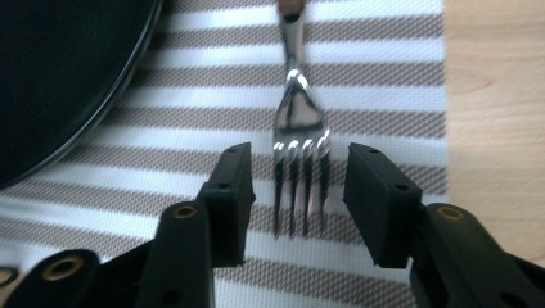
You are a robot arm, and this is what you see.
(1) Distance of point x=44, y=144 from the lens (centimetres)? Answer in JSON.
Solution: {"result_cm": 14.0}
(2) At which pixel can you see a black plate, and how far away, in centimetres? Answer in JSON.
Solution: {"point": [66, 77], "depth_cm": 15.7}
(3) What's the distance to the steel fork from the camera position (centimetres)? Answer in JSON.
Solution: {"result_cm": 12.3}
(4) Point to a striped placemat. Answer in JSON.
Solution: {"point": [387, 90]}
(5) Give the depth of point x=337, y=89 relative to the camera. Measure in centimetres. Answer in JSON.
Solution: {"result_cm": 12.6}
